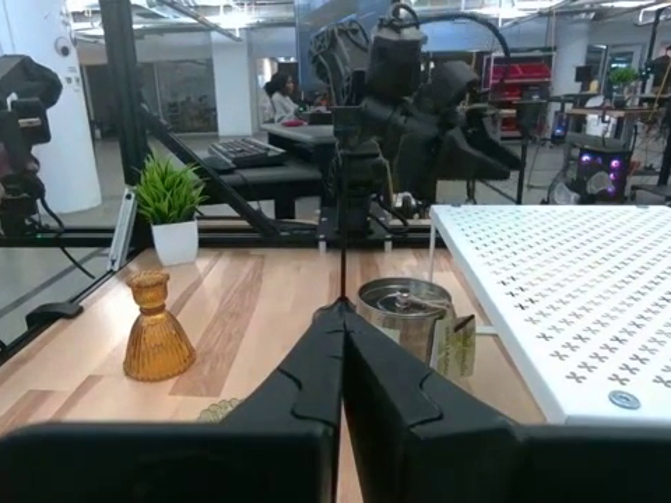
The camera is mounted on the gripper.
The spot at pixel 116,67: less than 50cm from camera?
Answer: Nope
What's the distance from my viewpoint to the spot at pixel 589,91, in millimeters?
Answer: Somewhere near 3787mm.
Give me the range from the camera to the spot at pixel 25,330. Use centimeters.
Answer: 48.2cm from the camera.
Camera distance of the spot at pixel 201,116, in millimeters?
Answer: Close to 3863mm.
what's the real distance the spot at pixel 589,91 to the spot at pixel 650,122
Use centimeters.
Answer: That's roughly 49.6cm.
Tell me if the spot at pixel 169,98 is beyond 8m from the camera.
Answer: Nope
